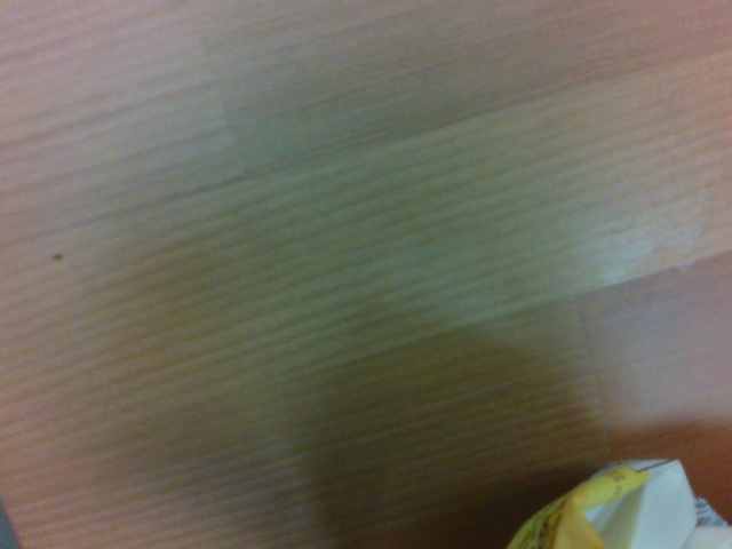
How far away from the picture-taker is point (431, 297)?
0.489 ft

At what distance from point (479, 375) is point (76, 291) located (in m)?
0.09

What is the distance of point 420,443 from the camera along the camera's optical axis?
0.511 ft

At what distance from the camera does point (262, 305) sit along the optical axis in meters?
0.15

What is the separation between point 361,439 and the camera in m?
0.15

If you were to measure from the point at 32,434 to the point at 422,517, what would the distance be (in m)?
0.09

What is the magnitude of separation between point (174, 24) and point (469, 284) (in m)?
0.08

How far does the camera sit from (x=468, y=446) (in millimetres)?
157

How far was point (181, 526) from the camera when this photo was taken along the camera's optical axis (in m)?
0.15

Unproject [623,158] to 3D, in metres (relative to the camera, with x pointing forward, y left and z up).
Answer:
(0.148, -0.054, 0.023)

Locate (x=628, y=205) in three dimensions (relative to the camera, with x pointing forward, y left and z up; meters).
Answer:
(0.149, -0.056, 0.013)

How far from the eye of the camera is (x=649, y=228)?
150 mm

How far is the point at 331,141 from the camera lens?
14.2cm

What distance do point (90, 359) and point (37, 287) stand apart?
0.059 feet

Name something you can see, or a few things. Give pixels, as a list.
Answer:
- tabletop (343,229)
- bag (623,514)
